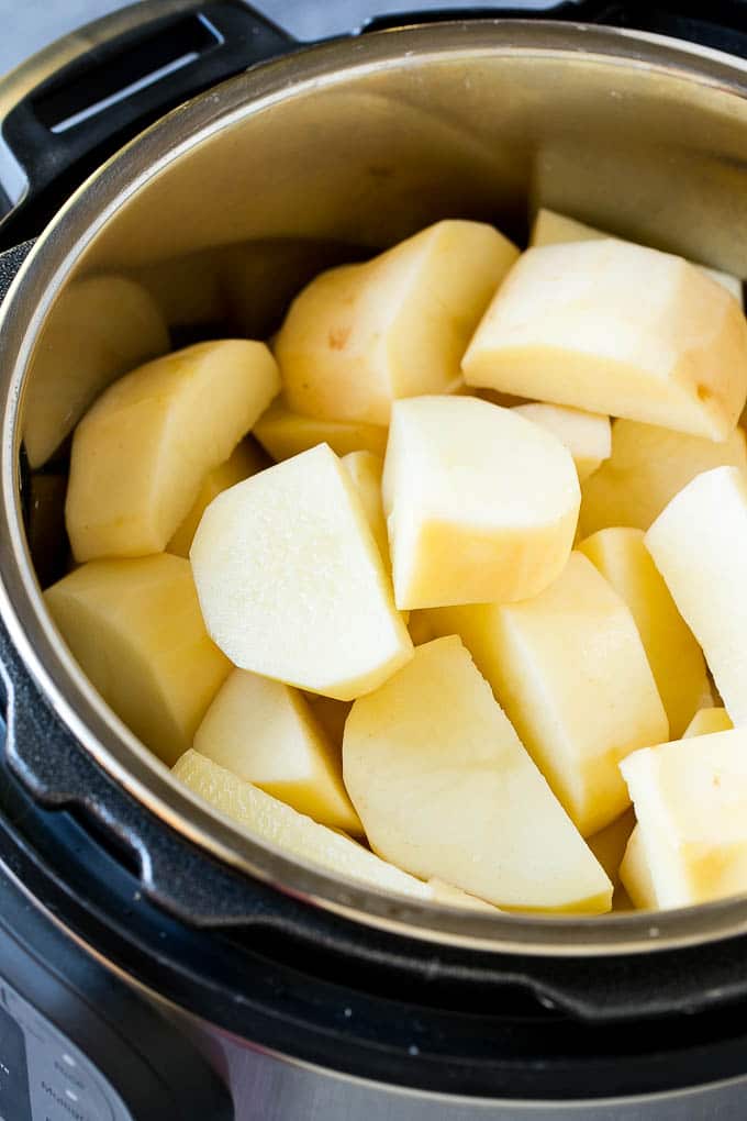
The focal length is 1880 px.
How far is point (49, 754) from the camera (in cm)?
36.8
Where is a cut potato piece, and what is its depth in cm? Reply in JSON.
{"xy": [568, 685], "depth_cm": 43.0}
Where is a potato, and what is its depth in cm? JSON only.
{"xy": [299, 831], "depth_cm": 40.6}
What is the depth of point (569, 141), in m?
0.499
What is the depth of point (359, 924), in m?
0.354
